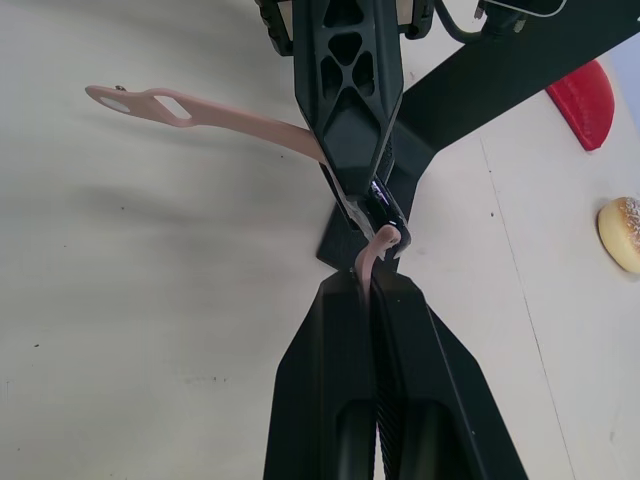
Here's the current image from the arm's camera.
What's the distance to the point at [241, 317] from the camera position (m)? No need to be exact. 0.17
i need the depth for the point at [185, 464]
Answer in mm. 139
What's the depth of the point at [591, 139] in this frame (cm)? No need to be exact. 43
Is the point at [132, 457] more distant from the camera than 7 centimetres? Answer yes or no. Yes.
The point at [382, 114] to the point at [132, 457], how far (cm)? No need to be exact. 14
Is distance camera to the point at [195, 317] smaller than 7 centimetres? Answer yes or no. No.
